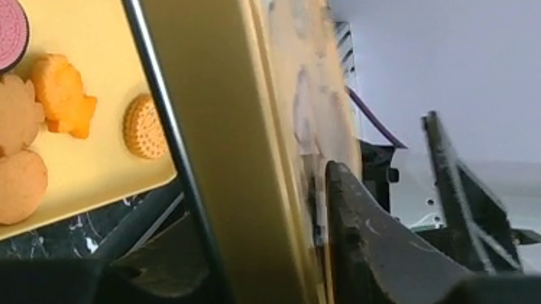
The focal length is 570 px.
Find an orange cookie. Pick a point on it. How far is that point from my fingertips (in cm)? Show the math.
Where the fingertips would meet: pixel (298, 164), depth: about 14.9 cm
Orange cookie: pixel (16, 187), depth: about 31.4 cm
Ahead = object depth - fingertip depth = 31.4 - 14.9 = 16.5 cm
Right of the fingertips: about -16.0 cm
Down from the fingertips: about 3.5 cm
Total distance = sqrt(ahead^2 + right^2 + down^2) = sqrt(16.5^2 + (-16.0)^2 + 3.5^2) = 23.2 cm
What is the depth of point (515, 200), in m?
0.478
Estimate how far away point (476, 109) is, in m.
0.841
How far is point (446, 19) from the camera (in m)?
0.792
